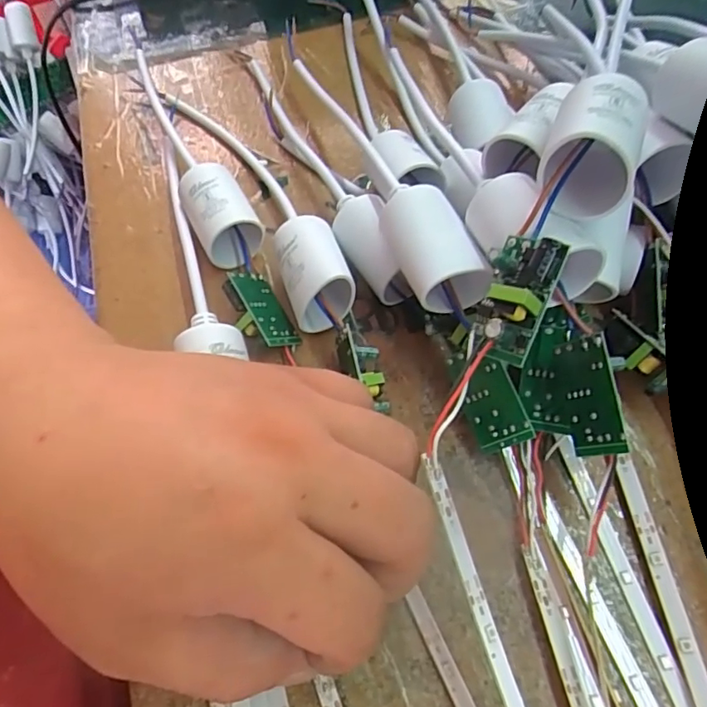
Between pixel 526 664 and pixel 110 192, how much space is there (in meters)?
0.284

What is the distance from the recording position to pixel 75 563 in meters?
0.121

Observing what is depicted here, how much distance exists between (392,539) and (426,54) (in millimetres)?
297

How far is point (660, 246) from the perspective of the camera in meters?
0.205

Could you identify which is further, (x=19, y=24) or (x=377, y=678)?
(x=19, y=24)

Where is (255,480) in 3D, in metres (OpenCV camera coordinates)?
(-0.023, 0.030, 0.128)

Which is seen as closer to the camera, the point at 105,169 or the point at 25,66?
the point at 105,169

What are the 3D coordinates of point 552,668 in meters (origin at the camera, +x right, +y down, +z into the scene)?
(0.063, 0.100, 0.170)

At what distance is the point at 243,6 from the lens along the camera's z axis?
0.366m

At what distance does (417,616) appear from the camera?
0.584ft

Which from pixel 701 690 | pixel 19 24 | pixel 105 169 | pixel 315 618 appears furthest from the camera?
pixel 19 24

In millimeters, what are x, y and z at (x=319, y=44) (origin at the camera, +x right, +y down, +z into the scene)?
(-21, -193, 334)

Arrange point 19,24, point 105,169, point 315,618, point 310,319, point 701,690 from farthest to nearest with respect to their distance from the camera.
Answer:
point 19,24 > point 105,169 > point 310,319 > point 701,690 > point 315,618

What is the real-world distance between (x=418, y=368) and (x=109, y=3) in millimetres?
343

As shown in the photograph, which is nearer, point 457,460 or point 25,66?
point 457,460

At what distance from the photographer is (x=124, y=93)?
0.315m

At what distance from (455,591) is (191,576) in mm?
101

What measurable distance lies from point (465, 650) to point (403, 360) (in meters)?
0.108

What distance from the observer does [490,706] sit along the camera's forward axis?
0.546 ft

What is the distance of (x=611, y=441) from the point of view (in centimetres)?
17.0

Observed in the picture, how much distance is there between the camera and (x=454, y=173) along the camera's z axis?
231 mm

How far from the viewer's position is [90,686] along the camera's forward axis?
186 mm

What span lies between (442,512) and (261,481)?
5.9cm
